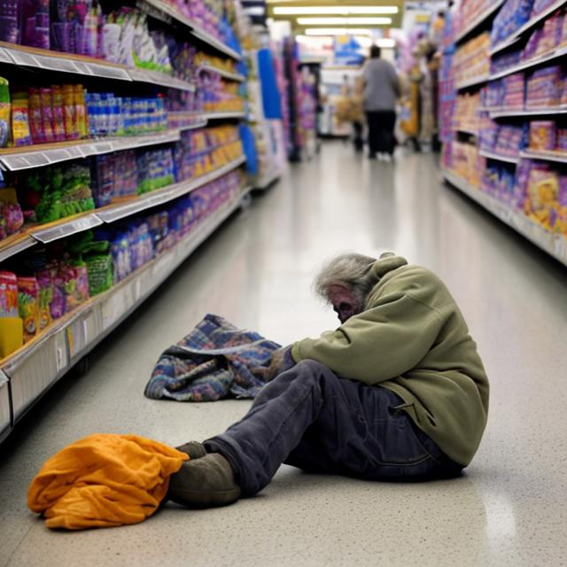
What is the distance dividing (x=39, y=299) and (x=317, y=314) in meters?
1.71

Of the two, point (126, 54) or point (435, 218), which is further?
point (435, 218)

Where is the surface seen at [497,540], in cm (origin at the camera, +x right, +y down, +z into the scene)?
(48, 58, 204)

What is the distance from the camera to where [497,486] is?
2.37m

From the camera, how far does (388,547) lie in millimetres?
2006

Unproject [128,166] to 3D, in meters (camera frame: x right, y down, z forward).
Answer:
(-0.75, -0.57, 4.40)

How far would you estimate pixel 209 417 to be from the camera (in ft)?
9.71

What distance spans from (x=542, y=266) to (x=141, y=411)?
3346mm

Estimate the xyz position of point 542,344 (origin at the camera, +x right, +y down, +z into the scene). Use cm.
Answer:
(110, 26, 384)

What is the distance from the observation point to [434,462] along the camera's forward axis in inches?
92.0

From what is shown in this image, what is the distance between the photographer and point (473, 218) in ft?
26.3

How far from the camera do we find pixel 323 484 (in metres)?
2.38

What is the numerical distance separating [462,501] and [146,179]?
304cm

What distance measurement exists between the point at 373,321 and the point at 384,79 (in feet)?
42.8

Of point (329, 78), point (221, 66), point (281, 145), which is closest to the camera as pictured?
point (221, 66)

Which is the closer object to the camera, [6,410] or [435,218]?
[6,410]

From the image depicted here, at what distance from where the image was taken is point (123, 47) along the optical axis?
419 centimetres

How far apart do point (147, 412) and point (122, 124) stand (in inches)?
64.7

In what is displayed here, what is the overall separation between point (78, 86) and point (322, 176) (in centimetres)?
986

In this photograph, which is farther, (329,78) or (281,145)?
(329,78)

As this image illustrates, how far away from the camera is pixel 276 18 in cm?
1230

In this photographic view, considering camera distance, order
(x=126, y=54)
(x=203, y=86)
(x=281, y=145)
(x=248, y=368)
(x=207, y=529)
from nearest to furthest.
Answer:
(x=207, y=529), (x=248, y=368), (x=126, y=54), (x=203, y=86), (x=281, y=145)

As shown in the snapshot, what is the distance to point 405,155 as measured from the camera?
17.0 metres
